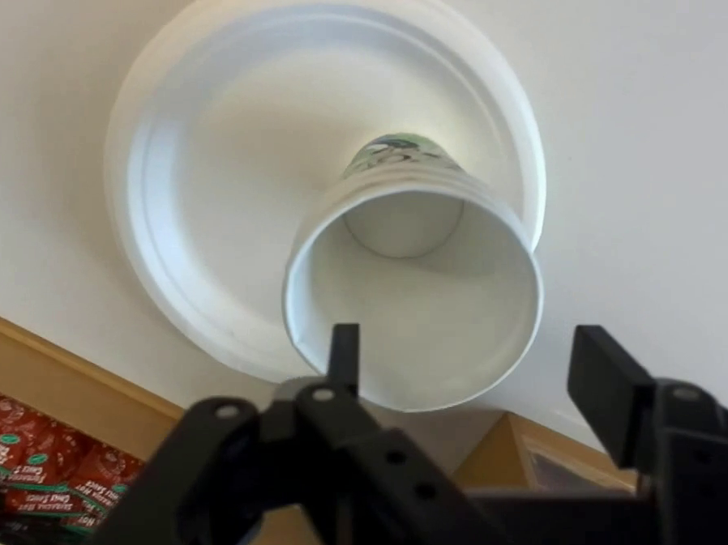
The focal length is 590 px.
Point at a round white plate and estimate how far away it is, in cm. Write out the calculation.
Location: (271, 82)
Endpoints: (128, 257), (497, 51)
Span in pixels = √((497 − 128)² + (257 − 51)²) = 423 px
Real span ≈ 22.4 cm
Depth = focal length × real span / span in pixels = 590 × 22.4 / 423 = 31.2 cm
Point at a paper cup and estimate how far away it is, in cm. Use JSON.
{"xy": [411, 264], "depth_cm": 31.4}
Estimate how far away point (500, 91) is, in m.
0.292
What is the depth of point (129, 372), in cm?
38.4
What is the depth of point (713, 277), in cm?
33.5
